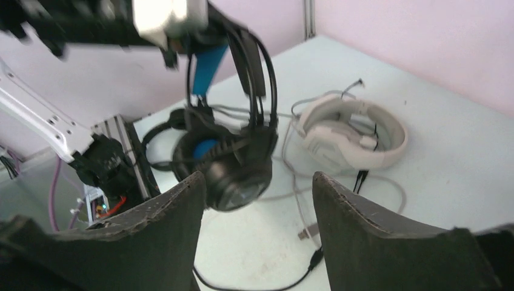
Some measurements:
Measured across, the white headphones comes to 0.209 meters.
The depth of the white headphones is 0.470 meters.
